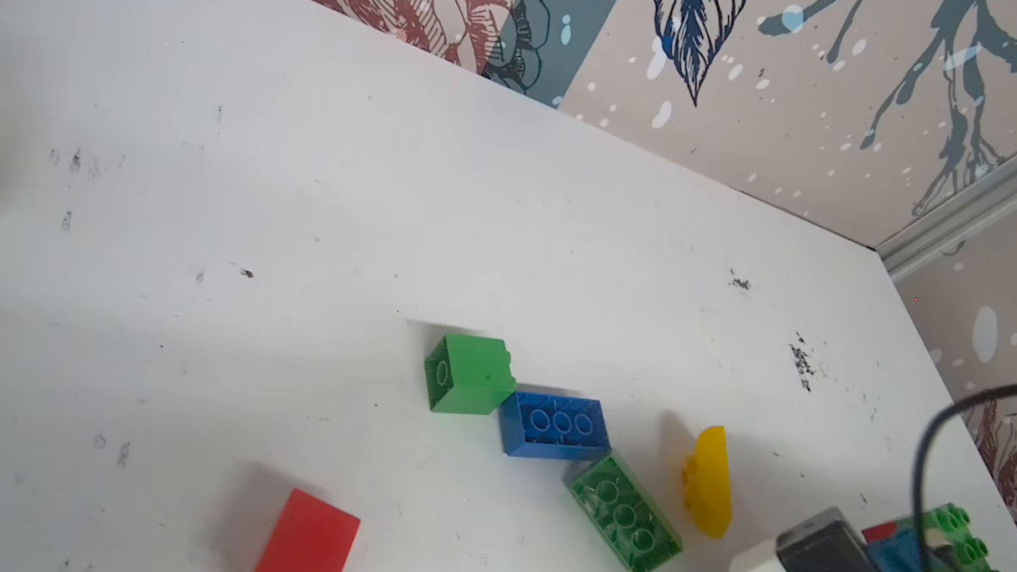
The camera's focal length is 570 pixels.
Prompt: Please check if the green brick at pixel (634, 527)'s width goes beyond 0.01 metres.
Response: yes

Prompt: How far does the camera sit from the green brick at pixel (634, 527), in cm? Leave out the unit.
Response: 32.7

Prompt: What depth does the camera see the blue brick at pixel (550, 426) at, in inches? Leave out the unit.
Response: 13.2

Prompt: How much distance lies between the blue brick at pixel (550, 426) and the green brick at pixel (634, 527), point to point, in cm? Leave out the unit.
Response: 7.2

